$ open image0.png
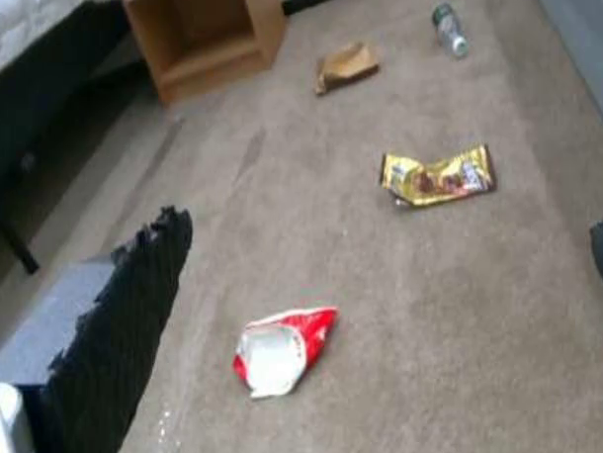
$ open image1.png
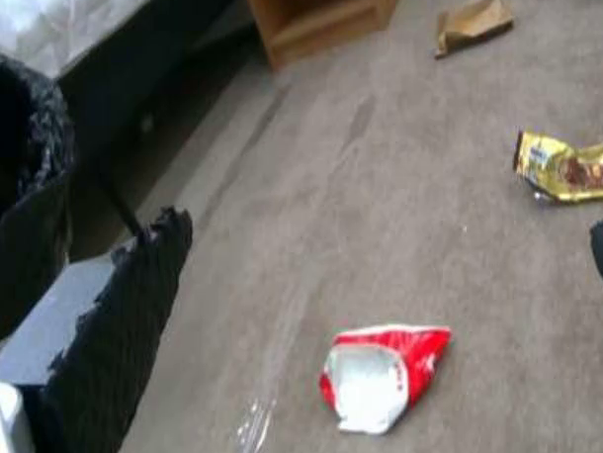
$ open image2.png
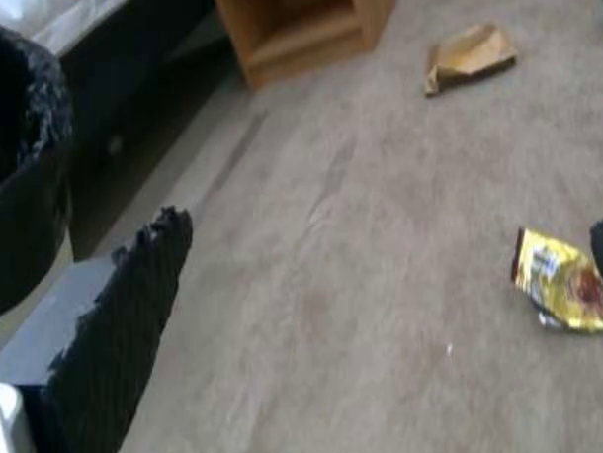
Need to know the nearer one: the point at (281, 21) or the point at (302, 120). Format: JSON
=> {"answer": "point at (302, 120)"}
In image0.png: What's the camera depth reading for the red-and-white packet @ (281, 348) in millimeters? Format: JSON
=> {"answer_mm": 703}
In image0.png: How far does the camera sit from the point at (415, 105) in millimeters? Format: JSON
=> {"answer_mm": 1081}
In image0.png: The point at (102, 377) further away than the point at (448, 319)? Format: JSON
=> {"answer": false}
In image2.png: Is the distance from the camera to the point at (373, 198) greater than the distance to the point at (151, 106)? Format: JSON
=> {"answer": false}
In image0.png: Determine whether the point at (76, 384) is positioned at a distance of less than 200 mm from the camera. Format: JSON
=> {"answer": true}
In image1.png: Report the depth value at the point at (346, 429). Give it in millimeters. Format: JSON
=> {"answer_mm": 558}
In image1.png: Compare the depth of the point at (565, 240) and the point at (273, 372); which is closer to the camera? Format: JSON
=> {"answer": "point at (565, 240)"}
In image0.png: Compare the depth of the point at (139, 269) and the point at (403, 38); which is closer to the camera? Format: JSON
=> {"answer": "point at (139, 269)"}
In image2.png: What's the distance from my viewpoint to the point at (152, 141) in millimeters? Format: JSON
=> {"answer_mm": 1561}
